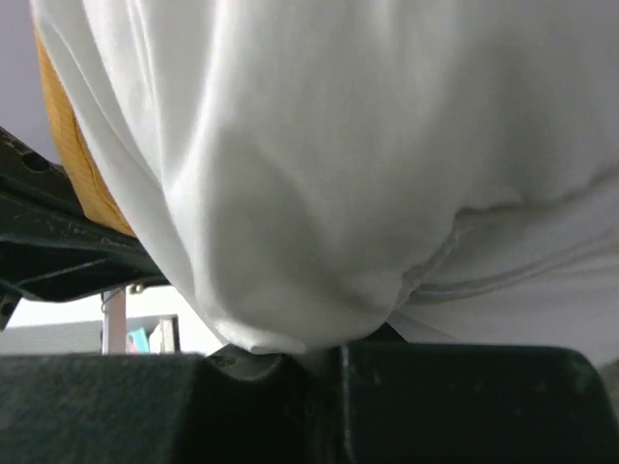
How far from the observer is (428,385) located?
0.03 m

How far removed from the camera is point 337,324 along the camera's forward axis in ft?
0.30

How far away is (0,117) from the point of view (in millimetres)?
664

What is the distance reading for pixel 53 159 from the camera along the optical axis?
2.335 feet

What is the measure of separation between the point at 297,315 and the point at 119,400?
56mm

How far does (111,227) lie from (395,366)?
0.19 meters

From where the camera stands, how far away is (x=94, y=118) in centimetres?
12.7

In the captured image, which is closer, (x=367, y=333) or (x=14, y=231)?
(x=367, y=333)

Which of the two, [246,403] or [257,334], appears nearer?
[246,403]

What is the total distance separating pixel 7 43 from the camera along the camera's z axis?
0.59 meters

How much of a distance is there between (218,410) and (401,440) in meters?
0.02

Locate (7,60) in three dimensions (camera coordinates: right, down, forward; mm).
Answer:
(-406, -232, 601)

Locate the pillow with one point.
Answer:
[367,145]

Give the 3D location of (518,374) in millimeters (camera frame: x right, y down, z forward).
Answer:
(16, 11, 31)

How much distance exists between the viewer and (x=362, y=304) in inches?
3.67

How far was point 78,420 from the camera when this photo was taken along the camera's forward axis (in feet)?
0.10

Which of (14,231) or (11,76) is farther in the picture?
(11,76)

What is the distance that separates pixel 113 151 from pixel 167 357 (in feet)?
0.35
